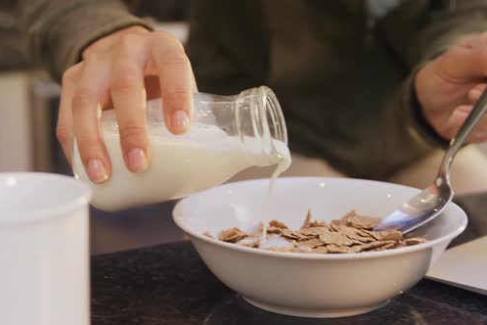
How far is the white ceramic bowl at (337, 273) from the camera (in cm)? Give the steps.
Edge pixels: (174, 221), (467, 221)
Actual span ≈ 16.9 cm
Span in the image = 467 − 174 = 293 px
Focal length ≈ 1310 px
Distance = focal length × actual span ÷ span in the image = 1310 × 16.9 ÷ 293 = 75.6 cm
